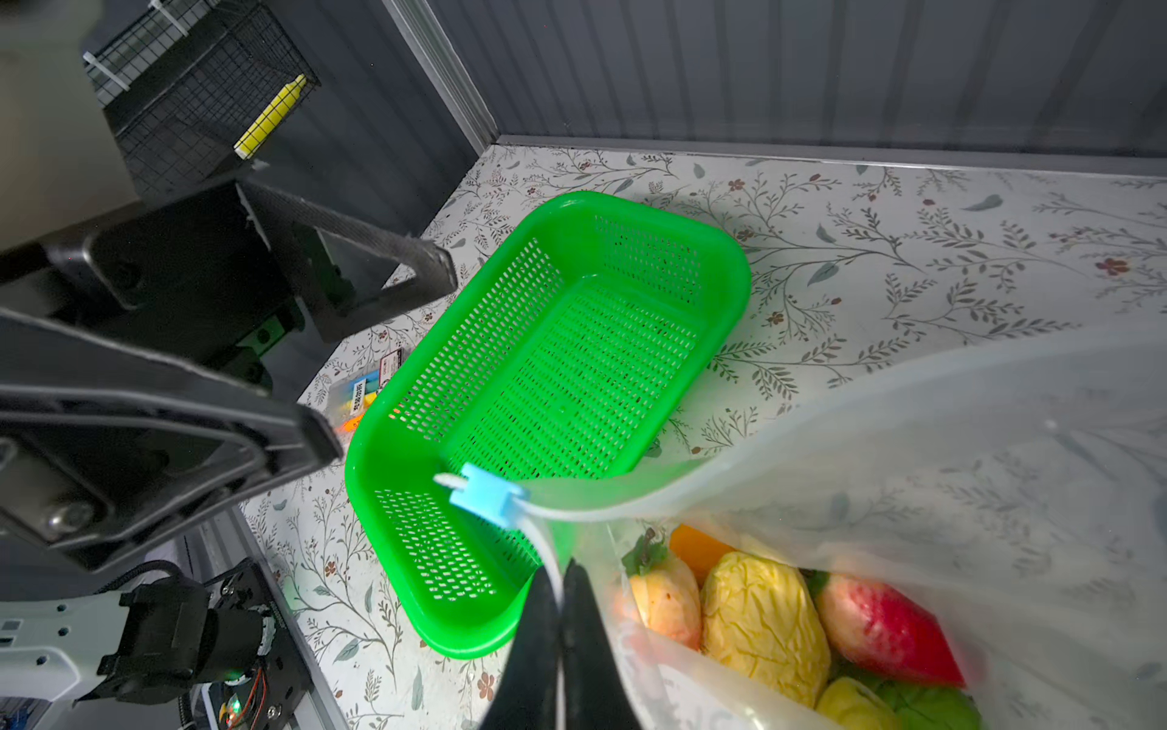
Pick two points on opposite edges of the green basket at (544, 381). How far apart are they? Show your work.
Actual span ≈ 37.4 cm
Edges: (393, 586), (666, 212)
Span in pixels = sqrt((666 - 393)^2 + (586 - 212)^2) = 463 px
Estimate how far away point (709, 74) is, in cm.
49.1
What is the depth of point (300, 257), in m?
0.157
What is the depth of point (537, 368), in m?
0.479
